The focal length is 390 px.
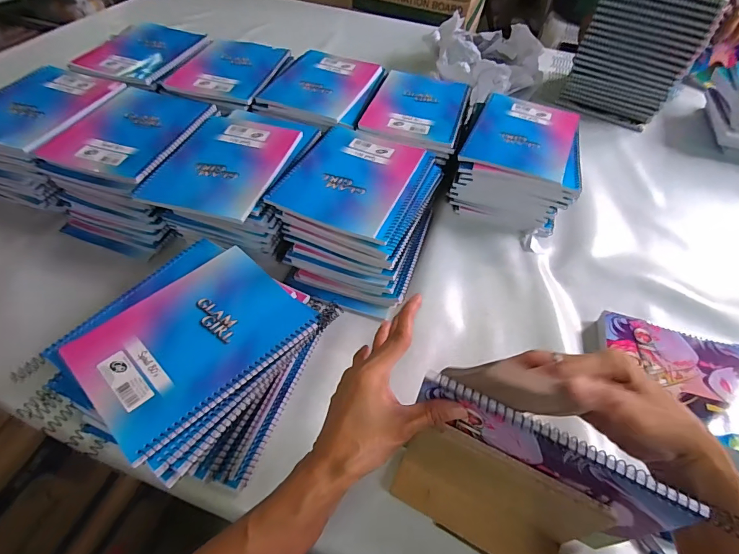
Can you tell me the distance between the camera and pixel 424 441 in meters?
0.385

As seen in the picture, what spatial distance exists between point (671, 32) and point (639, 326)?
0.593 m

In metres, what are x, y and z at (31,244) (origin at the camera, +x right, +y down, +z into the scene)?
(-0.512, -0.049, 0.589)

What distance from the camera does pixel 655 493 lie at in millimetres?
258

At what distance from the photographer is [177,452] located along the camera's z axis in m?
0.329

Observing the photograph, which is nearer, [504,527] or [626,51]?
[504,527]

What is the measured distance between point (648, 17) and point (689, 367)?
0.658 metres

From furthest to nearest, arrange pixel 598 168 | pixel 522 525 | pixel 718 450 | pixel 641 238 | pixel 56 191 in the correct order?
pixel 598 168 > pixel 641 238 > pixel 56 191 > pixel 522 525 > pixel 718 450

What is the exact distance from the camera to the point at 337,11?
1.167 meters

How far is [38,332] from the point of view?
1.614 ft

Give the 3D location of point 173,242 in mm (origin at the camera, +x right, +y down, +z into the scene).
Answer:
(-292, -51, 579)

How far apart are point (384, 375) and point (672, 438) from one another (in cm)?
20.1

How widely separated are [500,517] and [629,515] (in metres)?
0.117

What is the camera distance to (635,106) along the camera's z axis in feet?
2.704

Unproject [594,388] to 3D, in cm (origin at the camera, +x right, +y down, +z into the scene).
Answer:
(14.4, 7.1, 24.9)

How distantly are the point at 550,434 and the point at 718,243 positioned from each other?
0.589m

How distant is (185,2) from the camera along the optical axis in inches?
50.85

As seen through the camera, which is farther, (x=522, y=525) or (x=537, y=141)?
(x=537, y=141)

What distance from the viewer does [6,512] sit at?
510 mm

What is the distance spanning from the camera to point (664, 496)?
0.837ft

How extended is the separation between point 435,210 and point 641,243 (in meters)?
0.342

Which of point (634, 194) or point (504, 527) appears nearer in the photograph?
point (504, 527)

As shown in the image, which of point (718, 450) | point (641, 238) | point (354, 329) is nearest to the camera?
point (718, 450)
